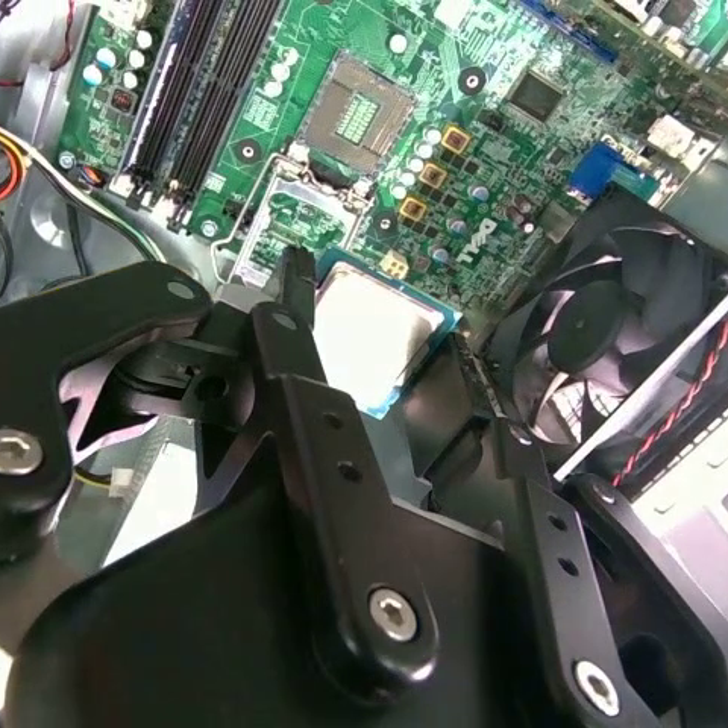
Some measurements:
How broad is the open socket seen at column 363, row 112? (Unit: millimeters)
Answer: Somewhere near 40 mm.
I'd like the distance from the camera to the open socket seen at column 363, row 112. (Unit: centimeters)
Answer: Depth: 27.1 cm.
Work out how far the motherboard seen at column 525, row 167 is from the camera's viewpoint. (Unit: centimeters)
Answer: The depth is 28.6 cm.
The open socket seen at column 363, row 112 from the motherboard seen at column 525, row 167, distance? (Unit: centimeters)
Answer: Looks like 8.3 cm.
